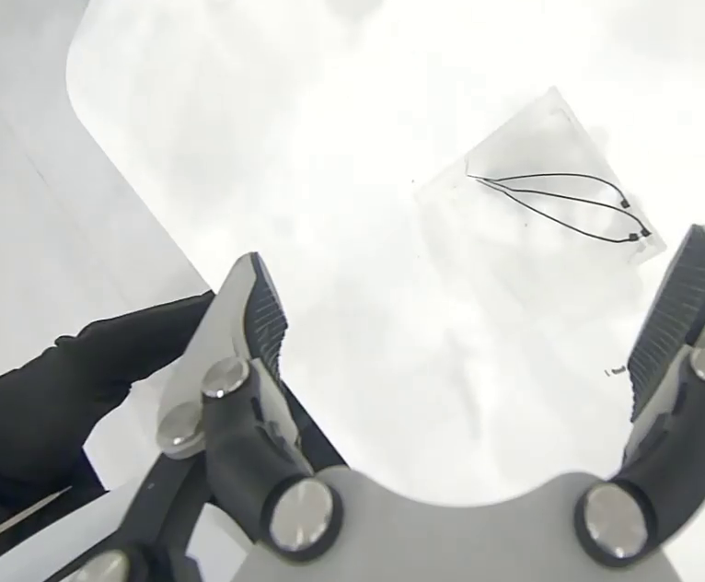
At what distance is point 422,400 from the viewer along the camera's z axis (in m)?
0.302

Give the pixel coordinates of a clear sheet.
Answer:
[537, 139]

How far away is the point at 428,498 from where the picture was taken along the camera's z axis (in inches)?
12.57

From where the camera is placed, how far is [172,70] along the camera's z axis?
34.7 cm

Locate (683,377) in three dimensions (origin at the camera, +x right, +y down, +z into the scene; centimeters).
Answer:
(6.0, 1.6, 6.5)

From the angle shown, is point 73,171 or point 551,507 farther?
point 73,171

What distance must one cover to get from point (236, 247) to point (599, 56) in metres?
0.298

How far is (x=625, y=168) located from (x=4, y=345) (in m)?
2.519

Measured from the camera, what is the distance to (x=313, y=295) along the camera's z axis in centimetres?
33.2

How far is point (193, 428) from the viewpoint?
0.092 m

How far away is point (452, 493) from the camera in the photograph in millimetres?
308

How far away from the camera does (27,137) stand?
1805 mm

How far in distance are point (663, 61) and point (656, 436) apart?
206 millimetres

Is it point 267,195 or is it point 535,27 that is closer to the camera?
point 535,27

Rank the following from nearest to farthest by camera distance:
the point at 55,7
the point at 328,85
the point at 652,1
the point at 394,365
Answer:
the point at 652,1, the point at 328,85, the point at 394,365, the point at 55,7

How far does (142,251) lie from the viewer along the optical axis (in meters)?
1.646

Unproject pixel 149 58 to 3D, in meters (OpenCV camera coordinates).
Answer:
(-0.156, -0.189, 0.356)

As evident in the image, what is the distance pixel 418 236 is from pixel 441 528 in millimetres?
223
